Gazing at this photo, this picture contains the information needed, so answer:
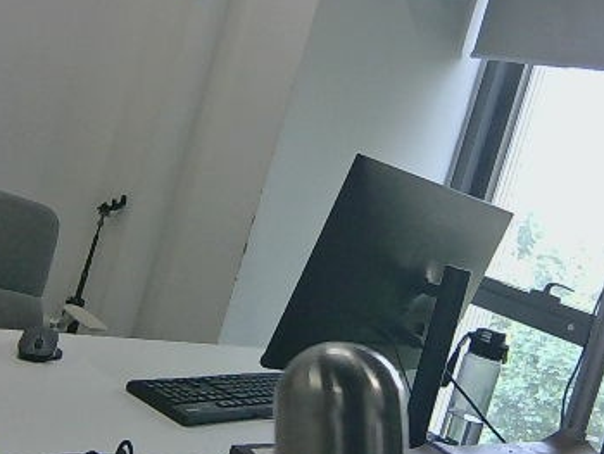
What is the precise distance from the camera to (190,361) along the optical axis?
4.979ft

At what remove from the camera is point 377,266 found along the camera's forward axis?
3.819ft

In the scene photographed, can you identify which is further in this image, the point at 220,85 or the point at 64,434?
the point at 220,85

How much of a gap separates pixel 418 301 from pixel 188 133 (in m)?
1.516

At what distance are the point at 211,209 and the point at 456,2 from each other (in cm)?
116.5

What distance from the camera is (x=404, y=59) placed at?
2729 millimetres

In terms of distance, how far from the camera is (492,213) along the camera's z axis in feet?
4.611

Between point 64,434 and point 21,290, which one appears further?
point 21,290

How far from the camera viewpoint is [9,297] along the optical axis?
209.2cm

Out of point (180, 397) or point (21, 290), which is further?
point (21, 290)

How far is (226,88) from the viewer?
2.560 metres

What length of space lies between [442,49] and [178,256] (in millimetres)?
1191

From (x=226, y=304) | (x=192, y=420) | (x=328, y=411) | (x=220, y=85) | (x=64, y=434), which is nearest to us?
(x=328, y=411)

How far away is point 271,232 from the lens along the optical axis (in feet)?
8.119

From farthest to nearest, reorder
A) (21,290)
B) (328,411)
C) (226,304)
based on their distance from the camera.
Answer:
(226,304)
(21,290)
(328,411)

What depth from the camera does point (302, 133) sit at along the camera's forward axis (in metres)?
2.465

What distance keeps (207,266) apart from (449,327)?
4.561ft

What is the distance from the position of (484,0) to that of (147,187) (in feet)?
4.634

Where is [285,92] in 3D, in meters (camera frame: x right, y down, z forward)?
(-0.049, -0.404, 2.400)

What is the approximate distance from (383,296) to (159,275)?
1.562 meters

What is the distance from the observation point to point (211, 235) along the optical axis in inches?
99.22

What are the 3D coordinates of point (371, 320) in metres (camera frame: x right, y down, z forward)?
(0.104, 0.139, 1.205)

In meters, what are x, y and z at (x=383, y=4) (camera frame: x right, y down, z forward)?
(0.264, -0.719, 2.579)
